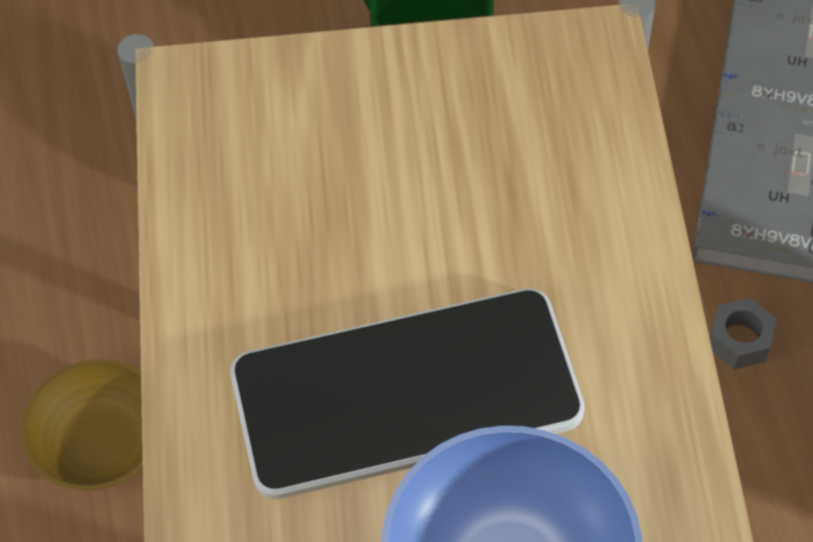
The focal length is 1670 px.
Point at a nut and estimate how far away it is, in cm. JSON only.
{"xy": [749, 319], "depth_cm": 110.3}
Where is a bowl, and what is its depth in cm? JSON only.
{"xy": [86, 425], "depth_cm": 108.2}
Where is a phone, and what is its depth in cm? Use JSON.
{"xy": [400, 390], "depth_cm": 74.1}
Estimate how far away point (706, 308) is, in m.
1.12
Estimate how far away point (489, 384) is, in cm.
74.1
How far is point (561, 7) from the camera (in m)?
1.25
